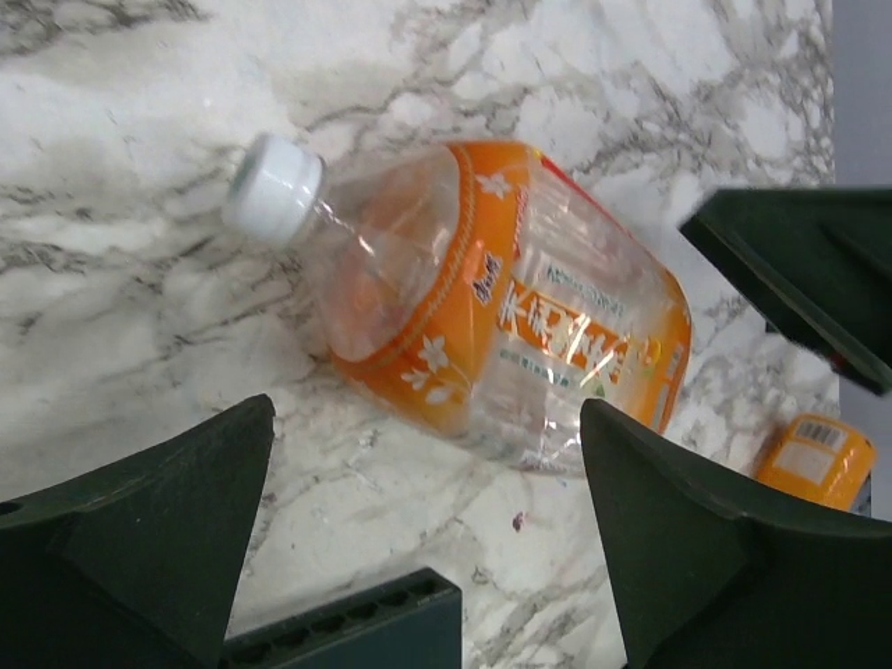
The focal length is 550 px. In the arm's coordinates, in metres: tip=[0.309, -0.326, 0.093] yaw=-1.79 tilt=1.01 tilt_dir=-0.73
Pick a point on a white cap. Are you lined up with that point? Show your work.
White cap: at (273, 191)
Spot straight below the gripper: (309, 384)
Gap right in the picture ≈ -0.032 m
Gap up in the picture ≈ 0.058 m
Picture right, in the arm's axes = (cos(yaw), sin(yaw)) = (cos(-1.79), sin(-1.79)) = (-0.217, -0.976)
Picture up, in the arm's axes = (-sin(yaw), cos(yaw)) = (0.976, -0.217)
Move = gap right × picture right + gap up × picture up = -0.032 × (-0.217, -0.976) + 0.058 × (0.976, -0.217) = (0.064, 0.019) m
New position = tip + move = (0.309, -0.326) + (0.064, 0.019) = (0.373, -0.307) m
Distance to move = √(0.064² + 0.019²) = 0.067 m
Lined up (within 0.02 m)? 0.067 ≥ 0.02, so no
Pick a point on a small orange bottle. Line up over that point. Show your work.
Small orange bottle: at (823, 460)
Spot straight below the gripper: (309, 384)
Gap right in the picture ≈ 0.394 m
Gap up in the picture ≈ -0.084 m
Picture right, in the arm's axes = (cos(yaw), sin(yaw)) = (cos(-1.79), sin(-1.79)) = (-0.217, -0.976)
Picture up, in the arm's axes = (-sin(yaw), cos(yaw)) = (0.976, -0.217)
Move = gap right × picture right + gap up × picture up = 0.394 × (-0.217, -0.976) + (-0.084) × (0.976, -0.217) = (-0.167, -0.366) m
New position = tip + move = (0.309, -0.326) + (-0.167, -0.366) = (0.142, -0.692) m
Distance to move = √((-0.167)² + (-0.366)²) = 0.402 m
Lined up before the move (within 0.02 m)? 0.402 ≥ 0.02, so no
